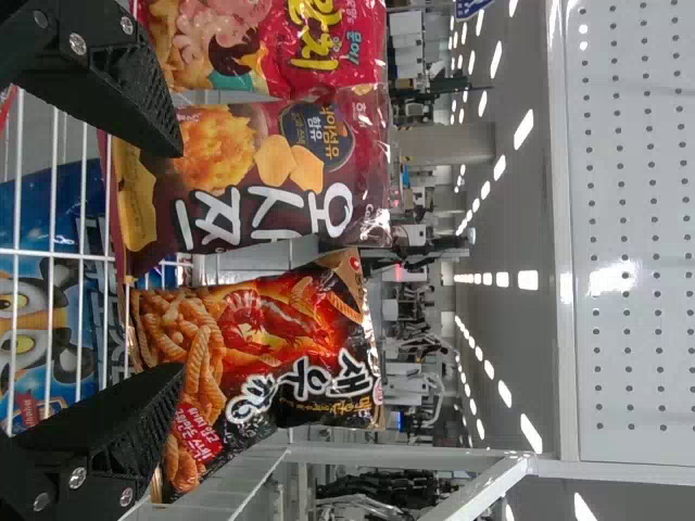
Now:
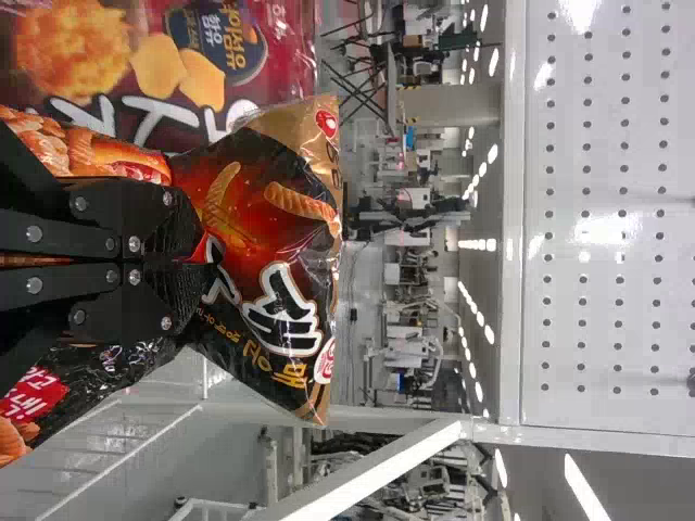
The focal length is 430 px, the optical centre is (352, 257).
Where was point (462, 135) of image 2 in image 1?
[453, 171]
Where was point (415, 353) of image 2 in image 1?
[415, 390]
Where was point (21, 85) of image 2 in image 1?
[173, 182]
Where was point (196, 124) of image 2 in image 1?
[301, 205]
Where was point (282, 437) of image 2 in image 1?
[288, 481]
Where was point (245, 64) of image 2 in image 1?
[339, 154]
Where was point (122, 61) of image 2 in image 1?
[248, 158]
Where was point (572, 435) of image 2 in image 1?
[627, 469]
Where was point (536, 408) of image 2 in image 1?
[593, 445]
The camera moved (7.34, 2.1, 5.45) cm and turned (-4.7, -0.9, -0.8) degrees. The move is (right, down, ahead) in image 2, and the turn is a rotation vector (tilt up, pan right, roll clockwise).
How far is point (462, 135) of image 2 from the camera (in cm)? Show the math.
Match in image 1: (453, 171)
Lens distortion: small
Corrected for the turn = (453, 171) rotated by (4.7, 0.9, 0.8) degrees = (464, 135)
Parallax in x = 464 - 462 = 2 px, too small to triangulate
Depth ~ 633.1 cm
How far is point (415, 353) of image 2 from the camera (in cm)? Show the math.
Match in image 1: (415, 390)
Lens distortion: small
Corrected for the turn = (415, 390) rotated by (4.7, 0.9, 0.8) degrees = (419, 353)
Parallax in x = 419 - 415 = 4 px, too small to triangulate
Depth ~ 631.3 cm
